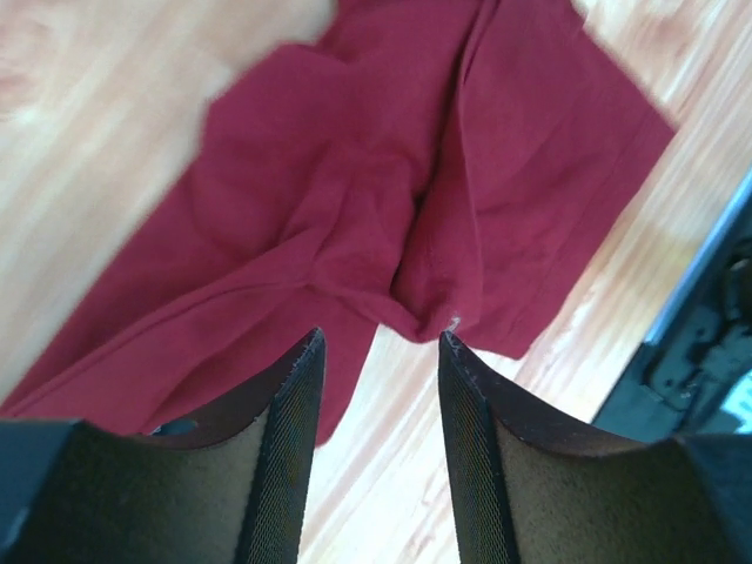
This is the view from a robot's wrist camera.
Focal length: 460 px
Gripper needs to go left or right to reach the maroon cloth at pixel 414,173? -> right
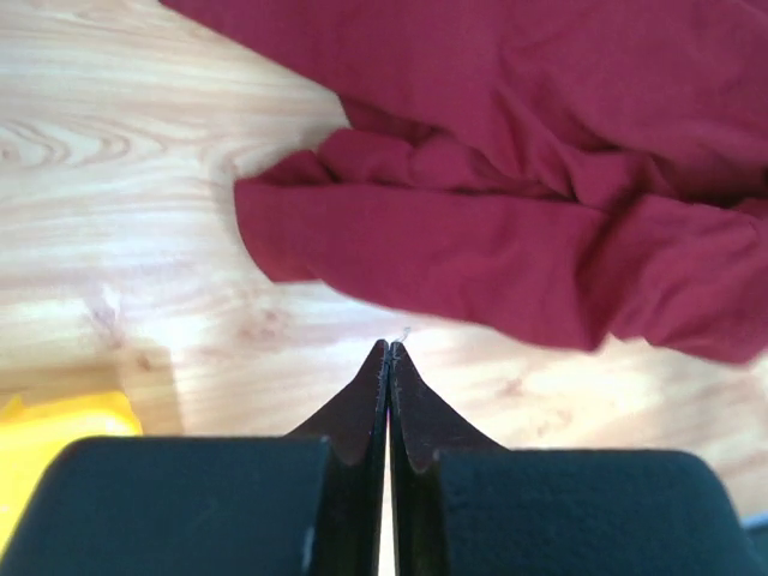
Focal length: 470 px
Gripper needs to go left or right to reach the maroon cloth at pixel 547,177? -> right
